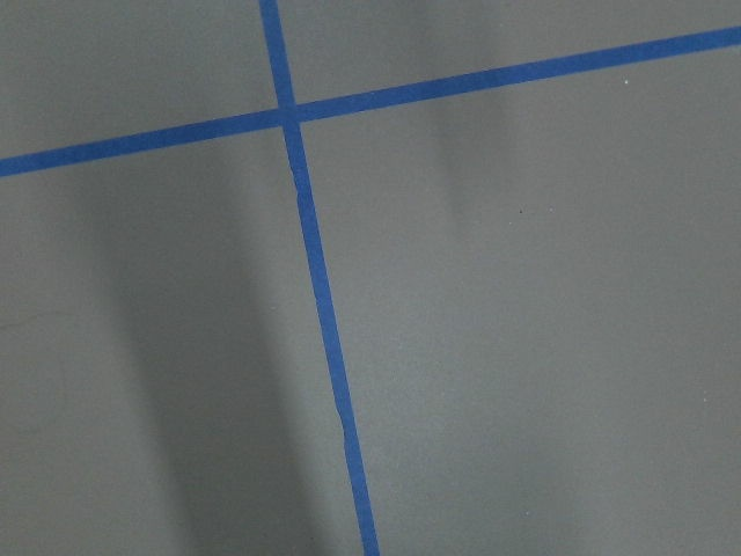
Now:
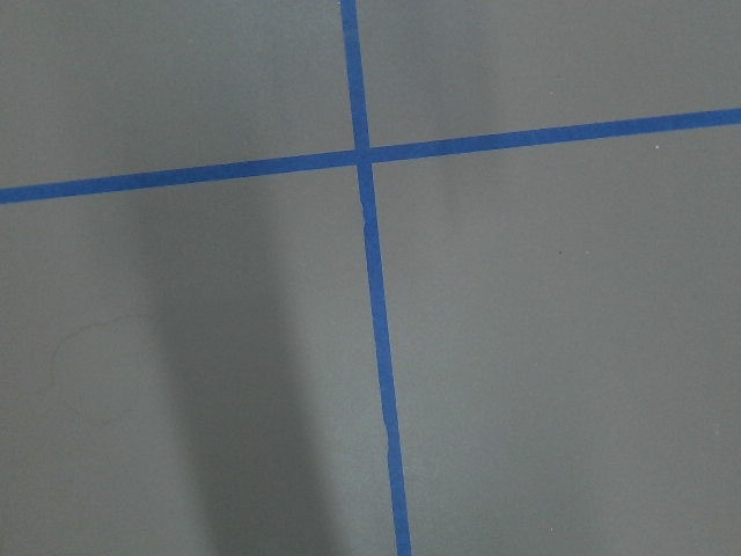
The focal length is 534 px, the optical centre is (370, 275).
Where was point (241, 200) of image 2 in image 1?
[154, 176]
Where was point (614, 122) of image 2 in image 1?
[577, 55]
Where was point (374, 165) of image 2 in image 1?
[302, 124]
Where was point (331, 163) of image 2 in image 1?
[253, 126]
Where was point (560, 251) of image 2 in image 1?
[522, 211]
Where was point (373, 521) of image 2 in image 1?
[334, 516]
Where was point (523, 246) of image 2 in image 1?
[480, 207]
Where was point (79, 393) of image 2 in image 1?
[1, 401]
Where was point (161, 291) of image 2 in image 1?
[76, 284]
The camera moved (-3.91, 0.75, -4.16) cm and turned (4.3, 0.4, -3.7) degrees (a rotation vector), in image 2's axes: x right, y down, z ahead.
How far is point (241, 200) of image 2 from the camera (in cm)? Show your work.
Match in image 1: (154, 176)
Lens distortion: small
Without the rotation = (154, 176) rotated by (-4.3, -0.4, 3.7) degrees = (158, 203)
Parallax in x = 158 - 241 = -83 px
Pixels from centre = 158 - 370 = -212 px
Depth = (focal length * move right - pixels from centre * move ahead) / parallax = (534 * (-3.91) - (-212) * (-4.16)) / (-83) = (-2087.94 - 881.92) / (-83) = -2969.86 / (-83) = 35.8 cm
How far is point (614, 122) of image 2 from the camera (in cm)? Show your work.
Match in image 1: (577, 55)
Lens distortion: small
Without the rotation = (577, 55) rotated by (-4.3, -0.4, 3.7) degrees = (579, 114)
Parallax in x = 579 - 614 = -35 px
Pixels from centre = 579 - 370 = 209 px
Depth = (focal length * move right - pixels from centre * move ahead) / parallax = (534 * (-3.91) - 209 * (-4.16)) / (-35) = (-2087.94 - (-869.44)) / (-35) = -1218.5 / (-35) = 34.8 cm
